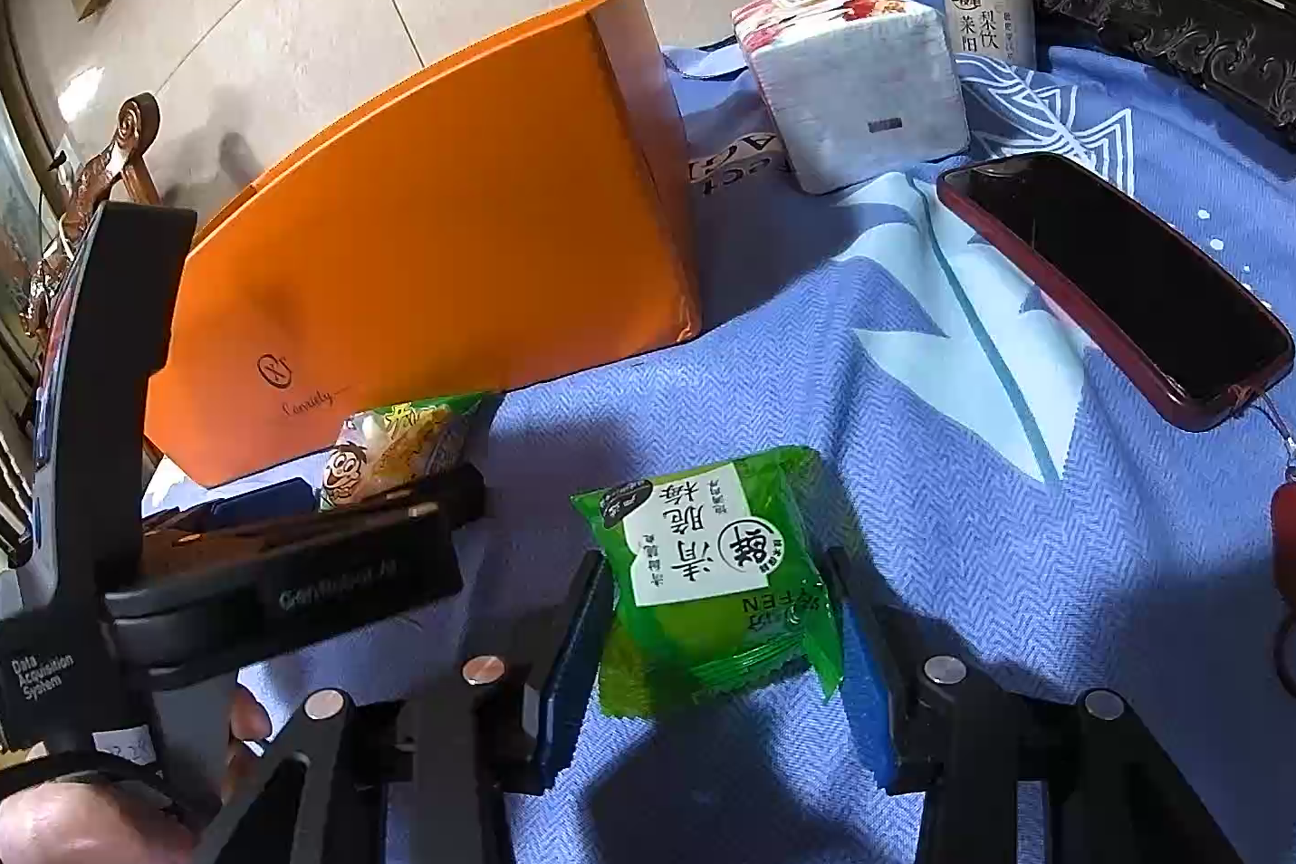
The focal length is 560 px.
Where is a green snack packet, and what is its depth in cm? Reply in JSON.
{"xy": [721, 589], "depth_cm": 10.3}
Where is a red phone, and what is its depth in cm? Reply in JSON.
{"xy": [1184, 331], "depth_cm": 13.2}
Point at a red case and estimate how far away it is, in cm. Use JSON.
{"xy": [1178, 408], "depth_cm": 11.9}
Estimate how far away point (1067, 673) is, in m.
0.09
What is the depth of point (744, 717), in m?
0.11
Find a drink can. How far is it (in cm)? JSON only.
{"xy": [987, 0], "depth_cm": 25.4}
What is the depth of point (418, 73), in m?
0.27
